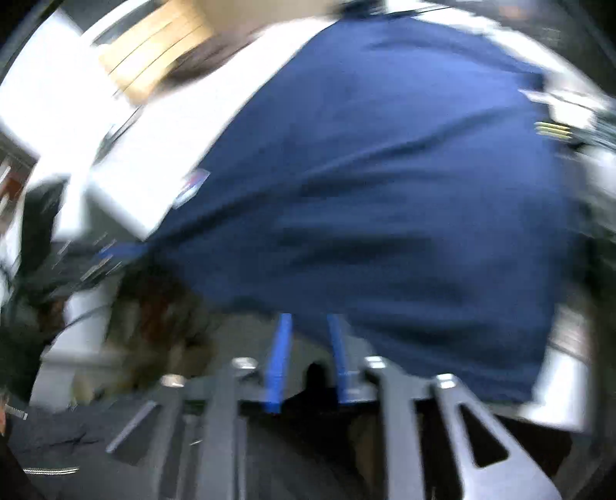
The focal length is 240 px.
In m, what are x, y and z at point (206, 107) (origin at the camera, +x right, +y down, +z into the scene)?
(-0.182, -0.264, 0.329)

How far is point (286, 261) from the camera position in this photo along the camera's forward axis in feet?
0.623

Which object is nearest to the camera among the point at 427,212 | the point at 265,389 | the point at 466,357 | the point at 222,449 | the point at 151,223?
the point at 222,449

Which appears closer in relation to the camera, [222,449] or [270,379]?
[222,449]

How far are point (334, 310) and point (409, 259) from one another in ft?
0.221

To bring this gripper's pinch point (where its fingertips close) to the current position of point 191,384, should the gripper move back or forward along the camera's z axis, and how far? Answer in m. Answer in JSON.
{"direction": "back", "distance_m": 0.062}

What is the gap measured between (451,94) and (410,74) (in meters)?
0.068

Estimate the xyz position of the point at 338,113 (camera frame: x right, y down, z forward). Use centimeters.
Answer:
(3.4, -16.6, 23.7)

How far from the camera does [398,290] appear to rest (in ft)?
0.533

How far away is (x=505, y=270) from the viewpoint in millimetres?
141

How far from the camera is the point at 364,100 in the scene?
0.785ft

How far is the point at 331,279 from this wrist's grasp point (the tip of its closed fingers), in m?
0.053

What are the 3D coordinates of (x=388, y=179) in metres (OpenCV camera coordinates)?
(0.070, -0.069, 0.193)

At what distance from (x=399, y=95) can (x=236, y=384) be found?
327mm

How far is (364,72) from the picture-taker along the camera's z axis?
0.868 feet

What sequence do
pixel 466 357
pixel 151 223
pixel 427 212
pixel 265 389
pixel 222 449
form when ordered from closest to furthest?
pixel 222 449
pixel 265 389
pixel 466 357
pixel 427 212
pixel 151 223

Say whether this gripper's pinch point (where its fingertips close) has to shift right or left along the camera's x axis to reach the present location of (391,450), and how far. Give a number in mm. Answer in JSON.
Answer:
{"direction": "right", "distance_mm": 19}

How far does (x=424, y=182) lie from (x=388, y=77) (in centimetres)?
19.8

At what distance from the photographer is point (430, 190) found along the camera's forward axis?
18.0 cm

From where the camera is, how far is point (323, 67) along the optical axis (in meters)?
0.292

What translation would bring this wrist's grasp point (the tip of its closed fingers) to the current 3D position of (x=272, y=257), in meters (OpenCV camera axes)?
(-0.032, -0.036, 0.065)

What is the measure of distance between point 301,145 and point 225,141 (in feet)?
0.356

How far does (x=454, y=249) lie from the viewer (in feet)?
0.523

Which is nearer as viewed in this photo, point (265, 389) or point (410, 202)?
point (265, 389)

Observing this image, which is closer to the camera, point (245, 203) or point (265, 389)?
point (265, 389)

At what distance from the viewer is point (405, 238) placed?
172mm

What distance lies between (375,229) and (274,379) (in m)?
0.139
